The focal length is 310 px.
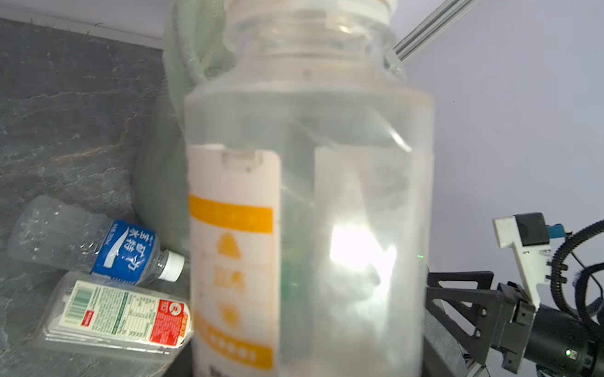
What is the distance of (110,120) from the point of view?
42.8 cm

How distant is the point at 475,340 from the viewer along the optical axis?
295 mm

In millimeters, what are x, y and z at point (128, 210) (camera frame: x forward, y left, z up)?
(404, 227, -26)

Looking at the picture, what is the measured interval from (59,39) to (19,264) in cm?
29.4

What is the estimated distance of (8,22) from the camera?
39.1 cm

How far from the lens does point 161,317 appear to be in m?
0.329

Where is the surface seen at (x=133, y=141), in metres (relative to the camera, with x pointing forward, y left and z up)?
(0.438, 0.241, 0.064)

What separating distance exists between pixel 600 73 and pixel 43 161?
34.46 inches

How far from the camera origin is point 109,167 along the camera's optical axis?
406mm

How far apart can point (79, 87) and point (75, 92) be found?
1.0 cm

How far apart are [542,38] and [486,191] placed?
30.2 cm

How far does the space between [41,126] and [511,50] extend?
82.3 centimetres

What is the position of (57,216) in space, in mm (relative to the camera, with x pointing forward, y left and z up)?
(306, 243, -26)

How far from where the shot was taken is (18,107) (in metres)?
0.368

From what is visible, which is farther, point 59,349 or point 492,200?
point 492,200

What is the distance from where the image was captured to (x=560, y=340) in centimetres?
28.5

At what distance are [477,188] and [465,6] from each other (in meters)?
0.380

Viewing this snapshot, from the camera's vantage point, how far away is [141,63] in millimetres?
486

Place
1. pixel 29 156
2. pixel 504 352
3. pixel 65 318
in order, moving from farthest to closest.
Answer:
1. pixel 29 156
2. pixel 504 352
3. pixel 65 318

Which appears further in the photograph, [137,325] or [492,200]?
[492,200]

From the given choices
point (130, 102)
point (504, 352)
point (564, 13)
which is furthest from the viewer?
point (564, 13)

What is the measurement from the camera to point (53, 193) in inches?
14.22
